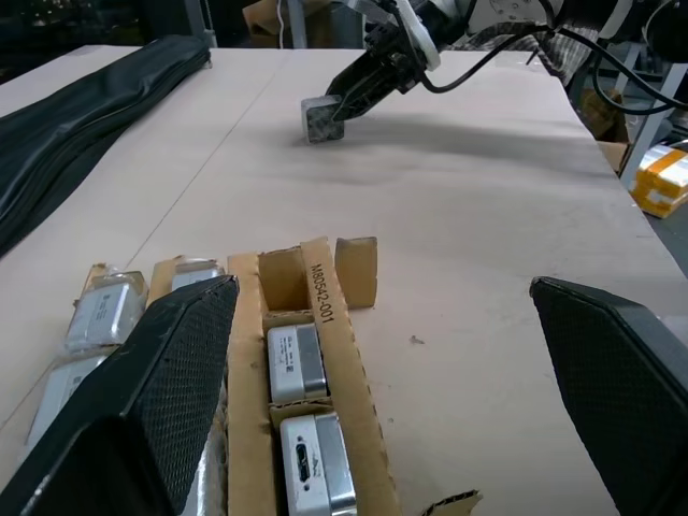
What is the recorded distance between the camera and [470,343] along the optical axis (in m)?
0.239

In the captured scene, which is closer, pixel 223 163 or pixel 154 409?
pixel 154 409

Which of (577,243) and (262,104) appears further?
(262,104)

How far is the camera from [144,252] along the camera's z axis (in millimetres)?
314

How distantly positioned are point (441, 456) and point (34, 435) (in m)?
0.164

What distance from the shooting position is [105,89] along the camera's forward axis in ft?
1.622

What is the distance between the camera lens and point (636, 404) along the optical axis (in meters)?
0.066

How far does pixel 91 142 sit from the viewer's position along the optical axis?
0.437 m

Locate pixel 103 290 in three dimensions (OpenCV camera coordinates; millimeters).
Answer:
(-120, 14, 211)

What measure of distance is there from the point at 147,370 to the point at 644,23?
1.373 feet

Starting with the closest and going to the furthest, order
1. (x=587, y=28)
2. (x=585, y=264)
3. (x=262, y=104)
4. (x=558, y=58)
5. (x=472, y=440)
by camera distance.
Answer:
(x=472, y=440) → (x=585, y=264) → (x=587, y=28) → (x=262, y=104) → (x=558, y=58)

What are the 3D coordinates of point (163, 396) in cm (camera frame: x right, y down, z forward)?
(-2.7, 2.0, 6.4)

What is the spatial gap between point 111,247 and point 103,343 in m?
0.158

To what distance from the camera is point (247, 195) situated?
368 mm

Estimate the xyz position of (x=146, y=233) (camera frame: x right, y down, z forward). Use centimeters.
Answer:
(-15.5, -2.3, 33.2)

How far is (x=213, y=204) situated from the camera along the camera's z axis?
0.359 meters

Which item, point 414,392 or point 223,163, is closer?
point 414,392

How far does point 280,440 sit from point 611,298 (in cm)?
12.8

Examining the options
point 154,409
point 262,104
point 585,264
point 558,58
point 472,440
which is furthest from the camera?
point 558,58

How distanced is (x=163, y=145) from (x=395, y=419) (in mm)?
380

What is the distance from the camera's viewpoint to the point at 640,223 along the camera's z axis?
323 mm

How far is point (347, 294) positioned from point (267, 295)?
47 mm

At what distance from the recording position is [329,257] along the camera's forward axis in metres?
0.235
